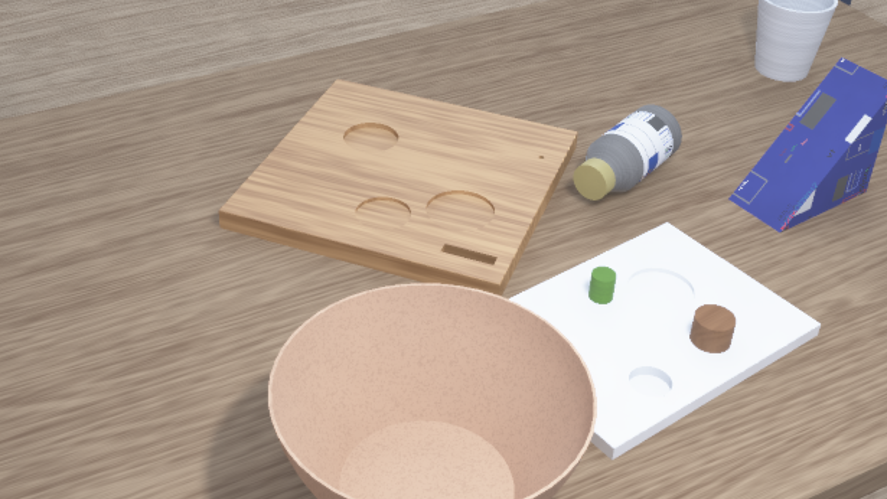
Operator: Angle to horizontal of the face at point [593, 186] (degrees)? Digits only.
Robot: 90
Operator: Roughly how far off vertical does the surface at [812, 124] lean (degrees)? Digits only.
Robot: 46
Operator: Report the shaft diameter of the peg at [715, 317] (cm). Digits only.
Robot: 2.7
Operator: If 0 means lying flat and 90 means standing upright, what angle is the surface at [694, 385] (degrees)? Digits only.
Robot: 0
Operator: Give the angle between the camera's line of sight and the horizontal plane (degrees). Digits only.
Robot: 38
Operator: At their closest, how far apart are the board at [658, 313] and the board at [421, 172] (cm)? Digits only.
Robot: 0.9
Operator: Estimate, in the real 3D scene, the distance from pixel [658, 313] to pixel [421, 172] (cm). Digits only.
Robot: 22.3
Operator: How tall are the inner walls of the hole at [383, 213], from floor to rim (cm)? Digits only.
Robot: 0.3
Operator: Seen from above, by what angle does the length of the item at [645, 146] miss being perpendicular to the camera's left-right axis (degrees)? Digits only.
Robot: 36
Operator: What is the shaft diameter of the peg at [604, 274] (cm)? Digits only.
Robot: 1.7
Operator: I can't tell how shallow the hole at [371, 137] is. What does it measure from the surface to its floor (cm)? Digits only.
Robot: 0.5
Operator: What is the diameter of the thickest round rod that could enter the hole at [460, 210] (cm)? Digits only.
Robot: 5.2
